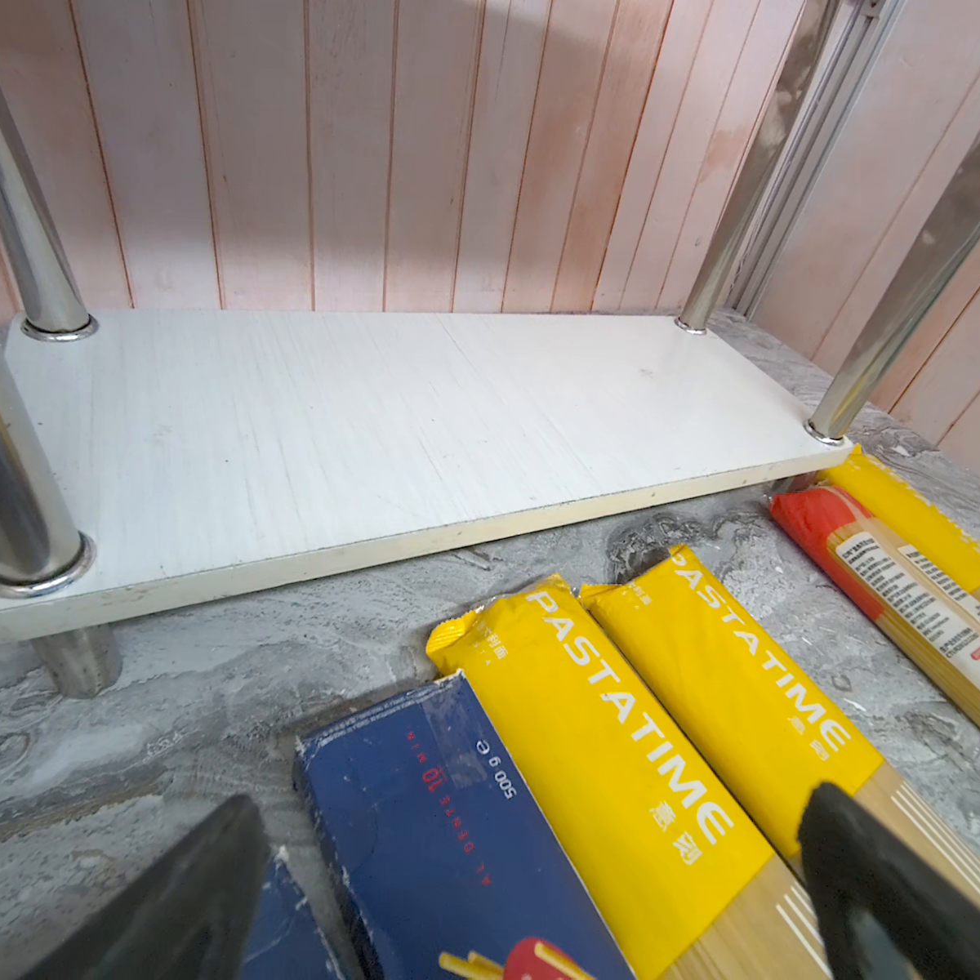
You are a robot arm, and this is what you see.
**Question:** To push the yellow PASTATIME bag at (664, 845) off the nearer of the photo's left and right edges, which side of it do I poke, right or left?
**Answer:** Left.

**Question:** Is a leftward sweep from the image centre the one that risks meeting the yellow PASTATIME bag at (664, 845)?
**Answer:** No.

